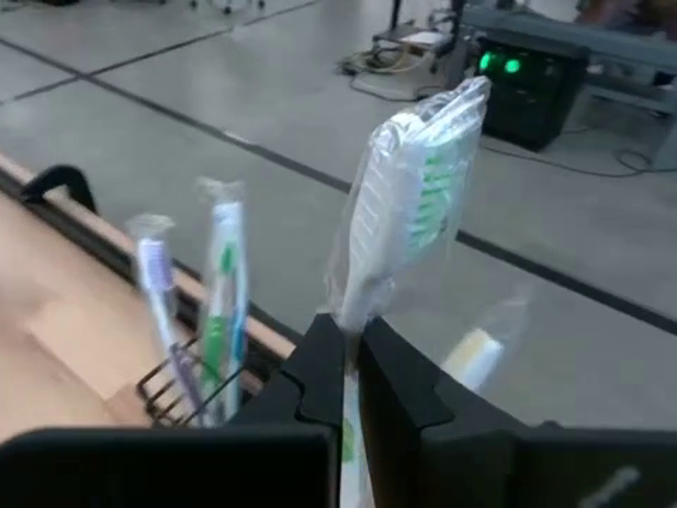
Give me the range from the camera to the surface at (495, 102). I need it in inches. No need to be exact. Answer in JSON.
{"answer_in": 99}

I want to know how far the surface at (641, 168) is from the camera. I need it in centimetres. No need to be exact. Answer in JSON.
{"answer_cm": 245}

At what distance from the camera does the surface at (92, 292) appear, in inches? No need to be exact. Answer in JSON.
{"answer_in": 17}

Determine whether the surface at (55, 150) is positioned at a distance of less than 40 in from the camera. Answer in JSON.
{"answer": false}

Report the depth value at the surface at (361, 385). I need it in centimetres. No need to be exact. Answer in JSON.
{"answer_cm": 9}

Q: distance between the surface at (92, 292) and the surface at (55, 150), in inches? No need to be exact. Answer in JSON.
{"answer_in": 85}

